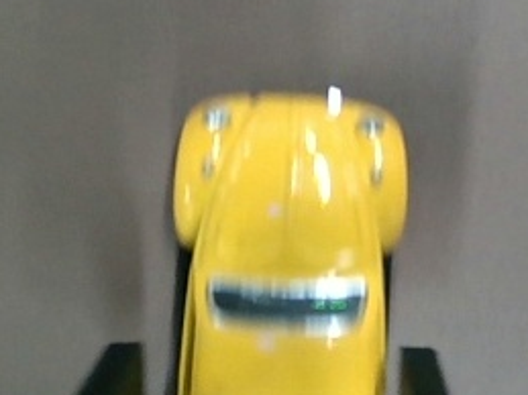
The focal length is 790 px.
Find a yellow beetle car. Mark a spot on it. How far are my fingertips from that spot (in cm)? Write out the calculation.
Where the fingertips would meet: at (275, 387), depth: about 16.4 cm
Yellow beetle car: at (288, 180), depth: about 14.2 cm
Ahead = object depth - fingertip depth = 14.2 - 16.4 = -2.2 cm
Right of the fingertips: about 0.4 cm
Down from the fingertips: about -4.5 cm
Distance = sqrt(ahead^2 + right^2 + down^2) = sqrt((-2.2)^2 + 0.4^2 + (-4.5)^2) = 5.0 cm
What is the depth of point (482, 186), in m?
0.177
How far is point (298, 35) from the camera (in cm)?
17.3
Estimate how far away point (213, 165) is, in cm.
15.0
